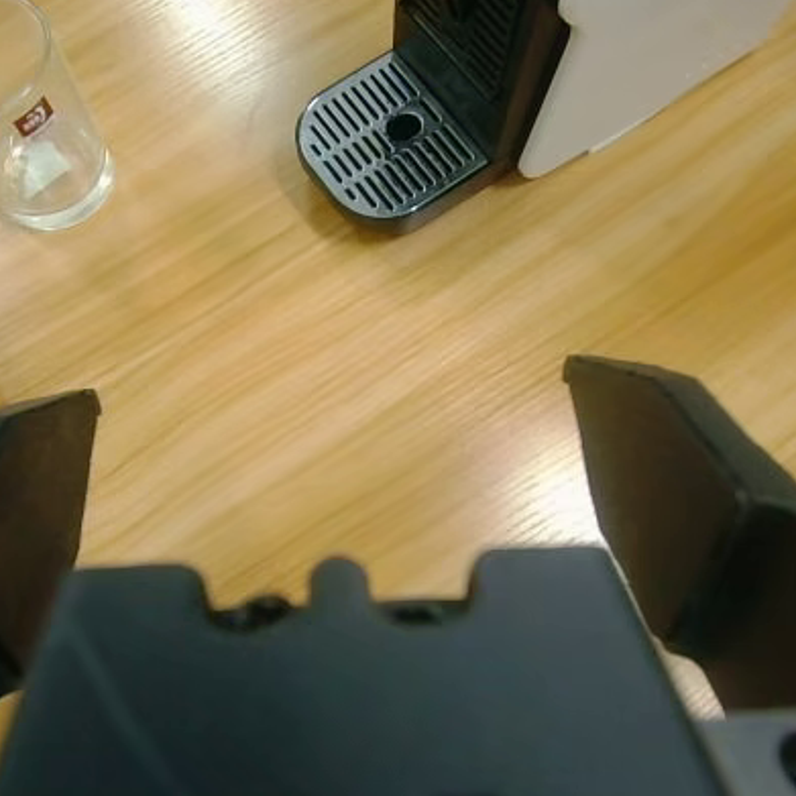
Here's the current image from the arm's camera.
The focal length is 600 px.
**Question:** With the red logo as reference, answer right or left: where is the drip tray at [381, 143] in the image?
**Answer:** right

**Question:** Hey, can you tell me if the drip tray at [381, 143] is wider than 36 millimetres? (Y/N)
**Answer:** Y

